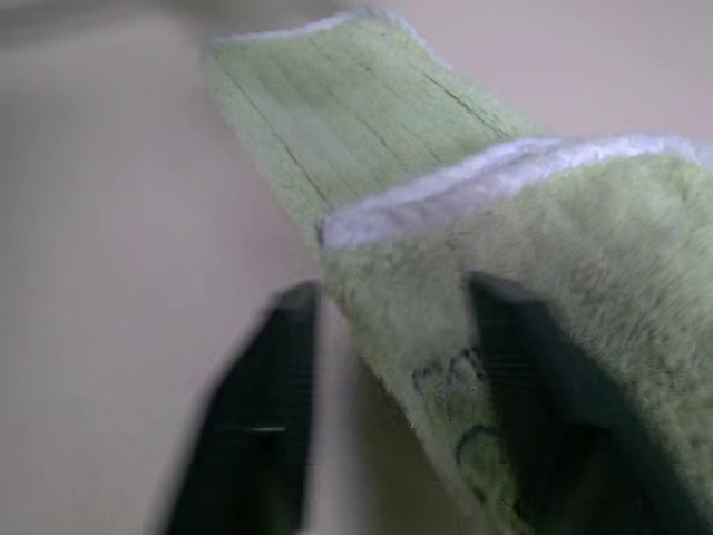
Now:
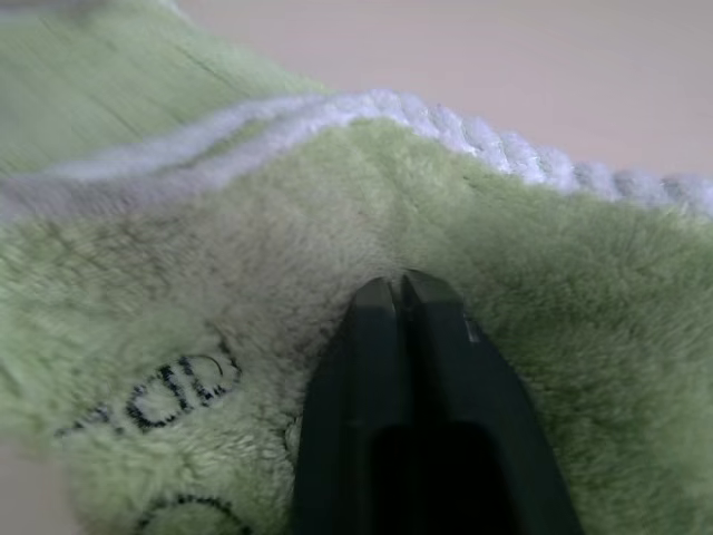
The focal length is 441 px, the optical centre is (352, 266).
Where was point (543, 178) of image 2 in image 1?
out of view
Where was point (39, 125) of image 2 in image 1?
[331, 141]
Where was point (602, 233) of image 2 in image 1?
out of view
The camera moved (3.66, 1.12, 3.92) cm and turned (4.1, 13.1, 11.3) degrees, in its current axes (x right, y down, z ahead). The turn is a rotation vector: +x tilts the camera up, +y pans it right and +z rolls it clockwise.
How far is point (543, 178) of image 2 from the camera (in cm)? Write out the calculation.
Match in image 1: out of view, so can't triangulate
Depth ≈ 10.2 cm
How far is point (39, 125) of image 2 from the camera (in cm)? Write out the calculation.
Match in image 1: (331, 141)
Lens distortion: small
With the camera's turn undone = (331, 141) rotated by (-4.1, -13.1, -11.3) degrees = (207, 186)
Disparity in x = 207 − 39 = 168 px
Pixels from centre = 207 − 352 = -145 px
Depth = (focal length × move right − pixels from centre × move ahead) / disparity = (441 × 3.66 − (-145) × 3.92) / 168 = (1614.06 − (-568.4)) / 168 = 2182.46 / 168 = 13.0 cm
